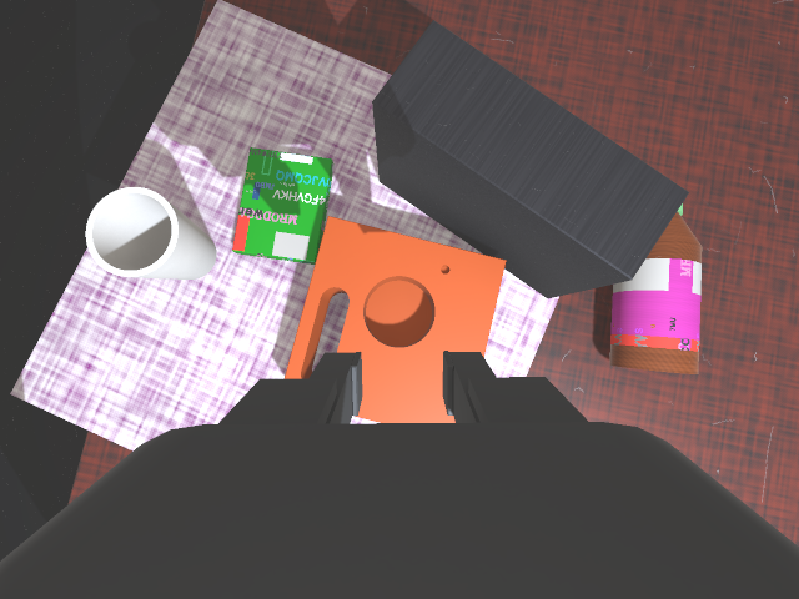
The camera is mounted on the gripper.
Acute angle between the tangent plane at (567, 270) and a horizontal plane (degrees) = 90
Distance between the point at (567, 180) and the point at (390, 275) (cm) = 12.3
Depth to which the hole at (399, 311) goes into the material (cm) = 2.3
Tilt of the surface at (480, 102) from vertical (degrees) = 90
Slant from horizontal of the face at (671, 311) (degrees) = 11
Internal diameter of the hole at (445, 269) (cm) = 0.6
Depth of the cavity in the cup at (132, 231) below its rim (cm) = 6.7
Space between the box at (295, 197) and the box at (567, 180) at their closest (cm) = 3.7
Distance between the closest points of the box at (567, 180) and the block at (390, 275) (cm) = 0.5
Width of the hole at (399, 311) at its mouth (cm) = 4.8
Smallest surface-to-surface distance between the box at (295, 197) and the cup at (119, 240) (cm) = 1.5
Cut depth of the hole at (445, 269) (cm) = 0.4
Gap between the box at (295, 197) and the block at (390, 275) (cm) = 0.6
